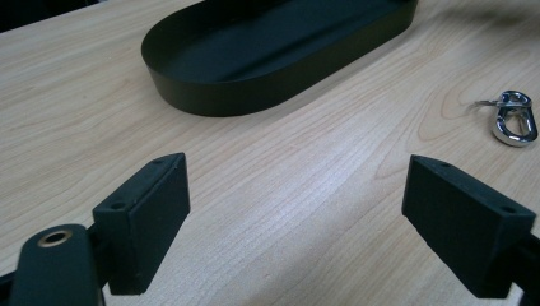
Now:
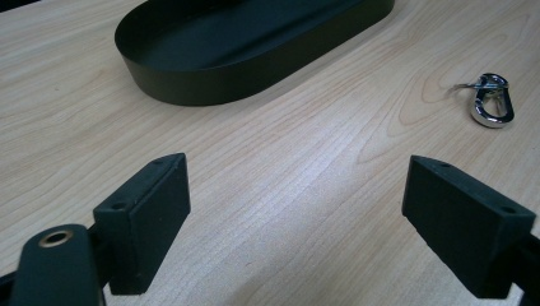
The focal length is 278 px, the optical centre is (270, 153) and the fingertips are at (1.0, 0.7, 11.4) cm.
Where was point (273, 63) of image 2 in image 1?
[292, 76]
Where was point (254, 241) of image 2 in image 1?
[272, 253]
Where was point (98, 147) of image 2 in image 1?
[123, 154]
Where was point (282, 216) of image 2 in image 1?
[300, 228]
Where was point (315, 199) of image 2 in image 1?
[333, 213]
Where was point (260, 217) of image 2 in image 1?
[278, 229]
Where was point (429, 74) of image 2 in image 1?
[449, 90]
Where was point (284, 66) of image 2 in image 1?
[303, 80]
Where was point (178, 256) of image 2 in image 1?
[199, 265]
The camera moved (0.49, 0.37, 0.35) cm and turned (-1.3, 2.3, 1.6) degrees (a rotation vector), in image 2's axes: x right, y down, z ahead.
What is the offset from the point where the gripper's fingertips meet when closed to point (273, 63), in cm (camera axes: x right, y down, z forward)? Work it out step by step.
In image 1: (292, 76)
Lens distortion: small
With the camera's turn undone = (292, 76) rotated by (1.3, -2.3, -1.6) degrees = (279, 69)
Shift in x = 279 - 273 = 6 px, too small to triangulate
Depth by eye ~ 20.2 cm
Right of the camera = (x - centre x) * depth / focal length = (273 - 270) * 20.2 / 278 = 0.2 cm
Down from the camera = (y - centre y) * depth / focal length = (63 - 153) * 20.2 / 278 = -6.5 cm
From the fingertips = (right, down, depth) - fingertips = (0.2, -6.5, 20.2) - (1.0, 0.7, 11.4) = (-0.8, -7.2, 8.8) cm
Between the fingers? no
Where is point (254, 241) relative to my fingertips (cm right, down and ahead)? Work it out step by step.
In image 1: (272, 253)
Lens distortion: small
With the camera's turn undone = (272, 253) rotated by (1.3, -2.3, -1.6) degrees = (264, 246)
Shift in x = 264 - 254 = 10 px
Pixels from centre = 264 - 270 = -6 px
Depth = (focal length * move right - pixels from centre * move ahead) / shift = (278 * 0.49 - (-6) * 0.35) / 10 = (136.22 - (-2.1)) / 10 = 138.32 / 10 = 13.8 cm
Right of the camera = (x - centre x) * depth / focal length = (254 - 270) * 13.8 / 278 = -0.8 cm
Down from the camera = (y - centre y) * depth / focal length = (241 - 153) * 13.8 / 278 = 4.4 cm
From the fingertips = (right, down, depth) - fingertips = (-0.8, 4.4, 13.8) - (1.0, 0.7, 11.4) = (-1.8, 3.7, 2.4) cm
Between the fingers? no
